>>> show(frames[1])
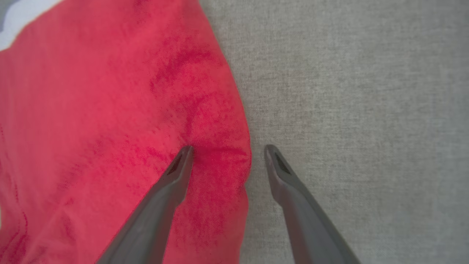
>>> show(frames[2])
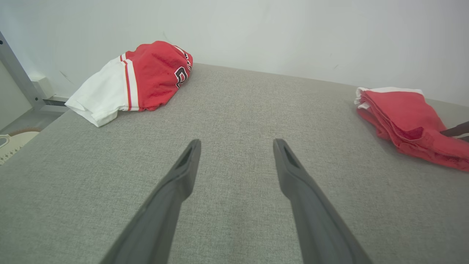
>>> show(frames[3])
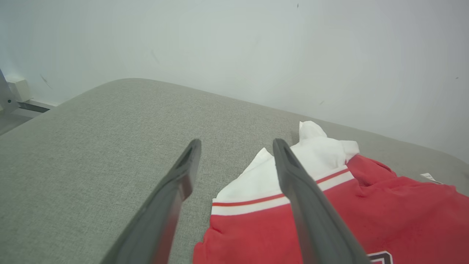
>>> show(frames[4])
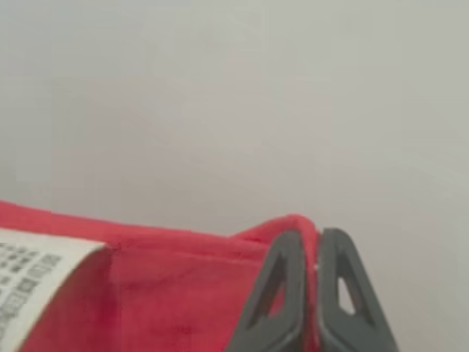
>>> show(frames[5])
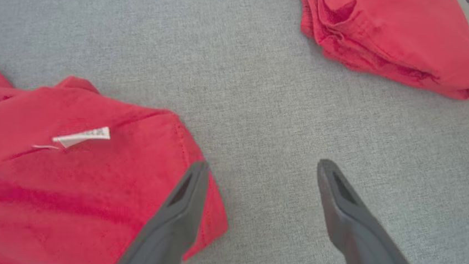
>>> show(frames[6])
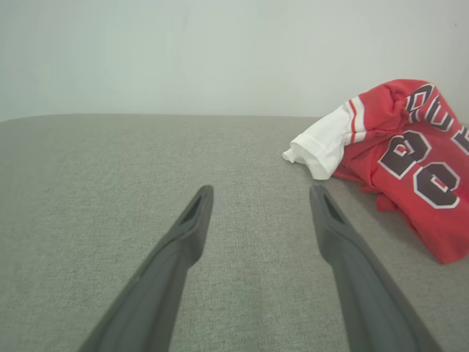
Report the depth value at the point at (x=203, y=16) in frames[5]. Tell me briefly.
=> The depth is 26.3cm.
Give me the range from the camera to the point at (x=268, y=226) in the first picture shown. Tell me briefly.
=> The point at (x=268, y=226) in the first picture shown sits about 11.0cm away.
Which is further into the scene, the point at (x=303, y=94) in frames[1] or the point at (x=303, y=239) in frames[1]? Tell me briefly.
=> the point at (x=303, y=94) in frames[1]
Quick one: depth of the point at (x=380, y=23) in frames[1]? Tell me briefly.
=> I'd estimate 8.8cm.
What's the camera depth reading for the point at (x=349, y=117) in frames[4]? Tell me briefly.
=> 33.9cm.
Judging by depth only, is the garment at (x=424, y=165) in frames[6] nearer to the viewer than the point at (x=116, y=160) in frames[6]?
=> Yes.
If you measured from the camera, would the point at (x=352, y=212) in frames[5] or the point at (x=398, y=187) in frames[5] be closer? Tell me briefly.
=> The closer one is the point at (x=352, y=212) in frames[5].
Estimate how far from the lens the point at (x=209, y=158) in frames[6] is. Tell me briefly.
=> Its depth is about 30.9cm.
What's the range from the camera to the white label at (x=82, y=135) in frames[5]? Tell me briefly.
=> Approximately 17.0cm.
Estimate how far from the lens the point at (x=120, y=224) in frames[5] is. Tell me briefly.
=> Looks like 18.3cm.
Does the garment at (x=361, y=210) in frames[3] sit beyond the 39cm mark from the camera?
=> No.
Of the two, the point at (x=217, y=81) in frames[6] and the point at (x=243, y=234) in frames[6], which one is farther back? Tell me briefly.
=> The point at (x=217, y=81) in frames[6], I'd say.
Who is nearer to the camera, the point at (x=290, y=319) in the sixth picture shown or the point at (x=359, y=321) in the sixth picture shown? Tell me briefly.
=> The point at (x=359, y=321) in the sixth picture shown, I think.
